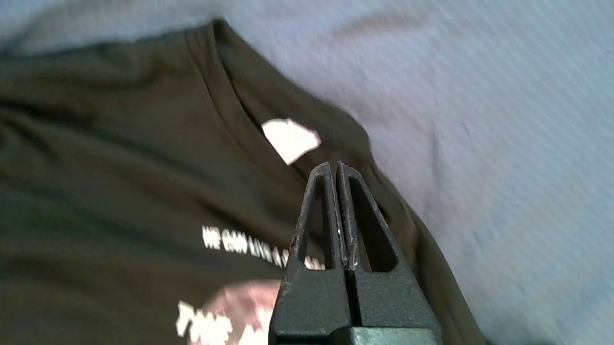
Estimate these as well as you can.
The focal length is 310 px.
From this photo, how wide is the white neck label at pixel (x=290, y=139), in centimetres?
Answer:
2.6 centimetres
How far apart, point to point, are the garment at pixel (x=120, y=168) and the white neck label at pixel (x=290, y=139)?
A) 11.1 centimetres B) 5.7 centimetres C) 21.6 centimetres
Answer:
A) 11.1 centimetres
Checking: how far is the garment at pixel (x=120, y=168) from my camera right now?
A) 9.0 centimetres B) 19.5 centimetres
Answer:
B) 19.5 centimetres
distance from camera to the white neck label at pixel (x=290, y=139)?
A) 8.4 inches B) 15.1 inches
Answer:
A) 8.4 inches
